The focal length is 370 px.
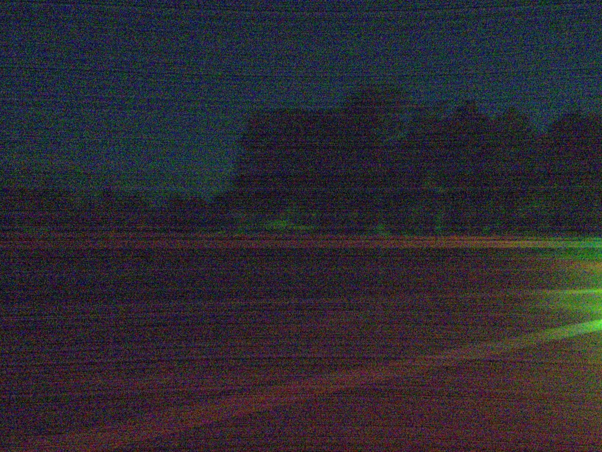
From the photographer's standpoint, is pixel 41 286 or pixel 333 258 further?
pixel 333 258

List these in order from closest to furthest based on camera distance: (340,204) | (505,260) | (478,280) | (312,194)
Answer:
(478,280) → (505,260) → (312,194) → (340,204)

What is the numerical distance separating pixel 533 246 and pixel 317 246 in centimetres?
1110

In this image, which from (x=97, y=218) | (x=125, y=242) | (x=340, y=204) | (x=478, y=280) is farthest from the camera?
(x=97, y=218)

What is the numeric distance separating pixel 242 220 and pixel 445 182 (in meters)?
20.3

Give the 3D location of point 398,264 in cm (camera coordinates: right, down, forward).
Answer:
(349, 132, 1302)

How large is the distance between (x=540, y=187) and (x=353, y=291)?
35.5 metres

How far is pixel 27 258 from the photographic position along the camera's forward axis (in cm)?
1287

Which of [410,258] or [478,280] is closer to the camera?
[478,280]

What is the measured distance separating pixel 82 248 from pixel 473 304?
13729 mm

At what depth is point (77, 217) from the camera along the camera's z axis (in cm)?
7345

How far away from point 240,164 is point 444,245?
24.3 metres

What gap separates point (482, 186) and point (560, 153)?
13422 mm

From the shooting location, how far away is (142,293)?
731 cm

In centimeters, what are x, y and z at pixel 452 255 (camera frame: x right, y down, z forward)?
(695, 127, 1651)

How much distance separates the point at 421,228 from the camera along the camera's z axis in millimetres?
39643

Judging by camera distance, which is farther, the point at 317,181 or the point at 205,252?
the point at 317,181

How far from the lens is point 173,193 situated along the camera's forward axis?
36.8 meters

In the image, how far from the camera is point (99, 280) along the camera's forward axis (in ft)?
28.6

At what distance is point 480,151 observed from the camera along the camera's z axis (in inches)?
1433

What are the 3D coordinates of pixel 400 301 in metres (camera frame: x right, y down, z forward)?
(1.88, 1.37, 6.86)

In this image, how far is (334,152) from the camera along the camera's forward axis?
3093cm

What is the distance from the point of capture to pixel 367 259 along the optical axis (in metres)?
14.7
